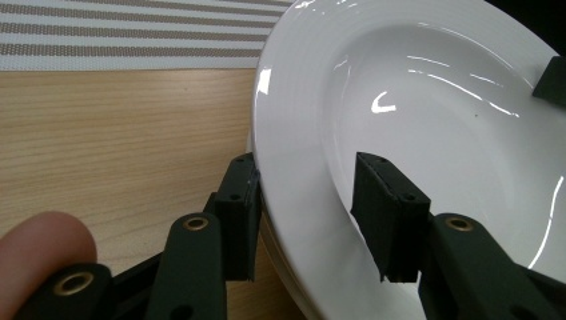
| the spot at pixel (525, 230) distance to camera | 16 cm |
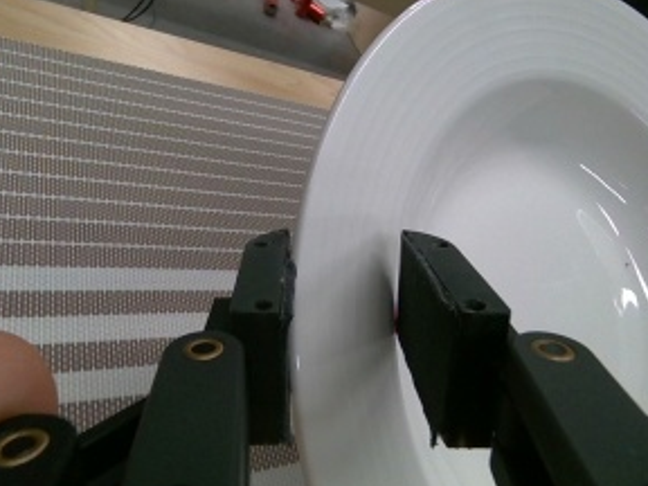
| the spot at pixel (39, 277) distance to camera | 19 cm |
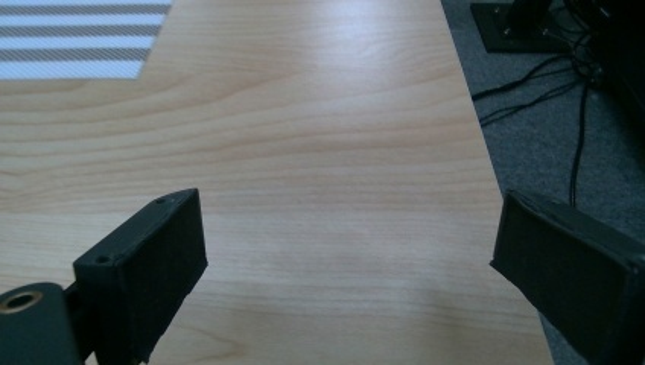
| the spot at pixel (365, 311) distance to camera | 12 cm |
